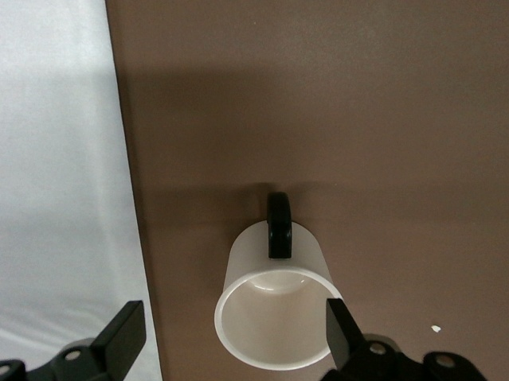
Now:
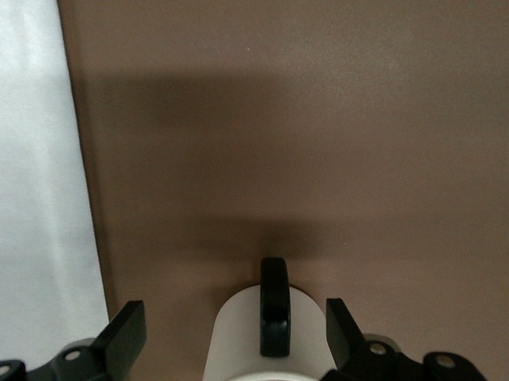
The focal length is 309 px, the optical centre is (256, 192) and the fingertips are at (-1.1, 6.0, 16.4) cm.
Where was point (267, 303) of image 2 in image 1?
[273, 220]
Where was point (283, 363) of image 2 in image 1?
[286, 262]
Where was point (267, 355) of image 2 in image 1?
[274, 257]
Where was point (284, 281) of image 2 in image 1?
[287, 206]
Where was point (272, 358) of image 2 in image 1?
[278, 259]
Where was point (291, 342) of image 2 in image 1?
[292, 251]
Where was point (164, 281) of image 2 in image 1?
[188, 224]
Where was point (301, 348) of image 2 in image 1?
[301, 255]
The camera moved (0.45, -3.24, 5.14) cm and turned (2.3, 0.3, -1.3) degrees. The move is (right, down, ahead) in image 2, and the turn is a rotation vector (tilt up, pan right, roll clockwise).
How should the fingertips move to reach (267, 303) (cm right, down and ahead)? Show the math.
In image 1: (273, 220)
Lens distortion: small
With the camera's turn undone = (273, 220) rotated by (-2.3, -0.3, 1.3) degrees = (271, 233)
Parallax in y = 233 - 303 = -70 px
Pixels from centre = 233 - 192 = 41 px
Depth = (focal length * move down - pixels from centre * move ahead) / parallax = (309 * (-3.24) - 41 * 5.14) / (-70) = (-1001.16 - 210.74) / (-70) = -1211.9 / (-70) = 17.3 cm
Right of the camera = (x - centre x) * depth / focal length = (267 - 256) * 17.3 / 309 = 0.6 cm
Down from the camera = (y - centre y) * depth / focal length = (303 - 192) * 17.3 / 309 = 6.2 cm
Offset = (right, down, depth) - fingertips = (0.6, 6.2, 17.3) - (-1.1, 6.0, 16.4) = (1.7, 0.2, 0.9) cm
Between the fingers? maybe
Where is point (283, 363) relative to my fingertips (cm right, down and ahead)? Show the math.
In image 1: (286, 262)
Lens distortion: small
With the camera's turn undone = (286, 262) rotated by (-2.3, -0.3, 1.3) degrees = (283, 276)
Parallax in y = 276 - 363 = -87 px
Pixels from centre = 276 - 192 = 84 px
Depth = (focal length * move down - pixels from centre * move ahead) / parallax = (309 * (-3.24) - 84 * 5.14) / (-87) = (-1001.16 - 431.76) / (-87) = -1432.92 / (-87) = 16.5 cm
Right of the camera = (x - centre x) * depth / focal length = (283 - 256) * 16.5 / 309 = 1.4 cm
Down from the camera = (y - centre y) * depth / focal length = (363 - 192) * 16.5 / 309 = 9.1 cm
Offset = (right, down, depth) - fingertips = (1.4, 9.1, 16.5) - (-1.1, 6.0, 16.4) = (2.5, 3.1, 0.1) cm
Between the fingers? no
